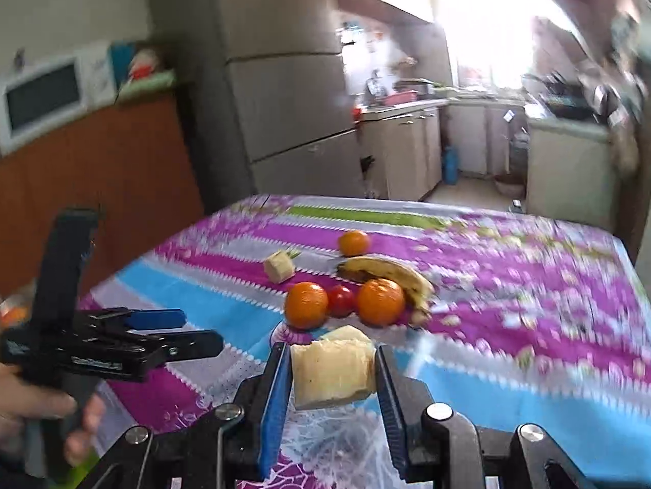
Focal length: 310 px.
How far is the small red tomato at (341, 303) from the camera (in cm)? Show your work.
Actual size ≈ 3.0 cm
Edge pixels: (341, 285), (341, 317)
Size in pixels = 317 - 285 = 32 px
Depth = focal length × actual size / size in pixels = 310 × 3.0 / 32 = 29.1 cm
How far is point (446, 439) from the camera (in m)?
0.064
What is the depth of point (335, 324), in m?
0.289
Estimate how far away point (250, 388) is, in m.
0.089
